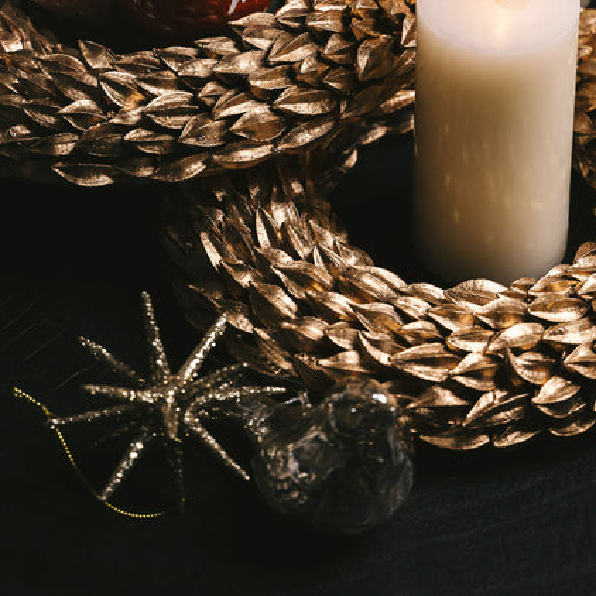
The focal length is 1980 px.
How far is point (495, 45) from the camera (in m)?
0.89
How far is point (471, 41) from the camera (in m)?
0.89
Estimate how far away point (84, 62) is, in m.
0.97
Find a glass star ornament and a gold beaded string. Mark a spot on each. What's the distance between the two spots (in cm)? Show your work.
Glass star ornament: at (165, 403), depth ≈ 86.3 cm
Gold beaded string: at (78, 469), depth ≈ 86.6 cm
Difference across the image ≈ 4.9 cm
Depth difference = 86.6 − 86.3 = 0.3 cm
Straight-line distance = √(difference across the image² + depth difference²) = √(4.9² + 0.3²) = 4.9 cm
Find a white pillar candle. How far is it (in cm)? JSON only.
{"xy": [493, 113], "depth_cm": 90.3}
